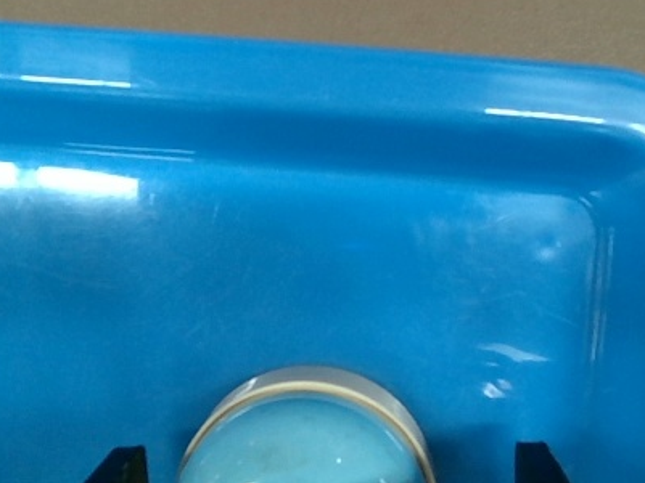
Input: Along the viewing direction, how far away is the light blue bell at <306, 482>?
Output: 13 cm
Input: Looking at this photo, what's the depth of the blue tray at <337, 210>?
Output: 16 cm
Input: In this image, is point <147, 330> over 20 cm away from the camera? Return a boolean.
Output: false
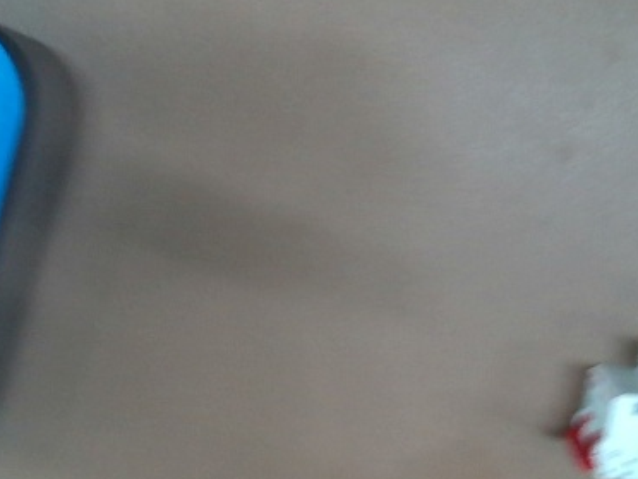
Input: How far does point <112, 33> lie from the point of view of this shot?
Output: 32 cm
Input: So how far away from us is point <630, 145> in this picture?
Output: 31 cm
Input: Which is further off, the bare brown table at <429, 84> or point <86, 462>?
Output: point <86, 462>
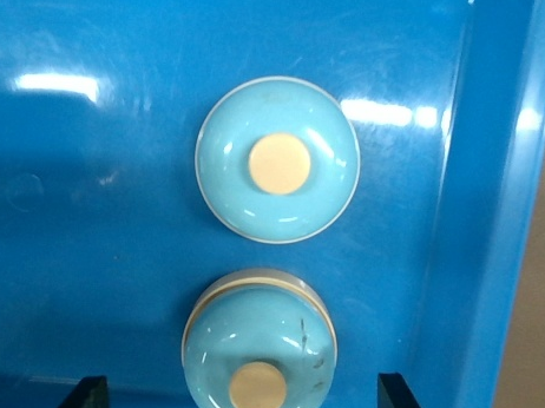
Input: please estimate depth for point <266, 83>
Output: 16 cm
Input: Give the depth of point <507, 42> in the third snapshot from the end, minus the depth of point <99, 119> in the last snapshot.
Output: -3 cm
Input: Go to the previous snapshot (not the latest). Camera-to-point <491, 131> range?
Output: 31 cm
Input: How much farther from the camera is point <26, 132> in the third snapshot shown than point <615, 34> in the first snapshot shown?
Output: 4 cm
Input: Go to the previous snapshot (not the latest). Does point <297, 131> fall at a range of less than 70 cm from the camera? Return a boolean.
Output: true
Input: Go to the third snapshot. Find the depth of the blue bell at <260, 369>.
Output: 16 cm
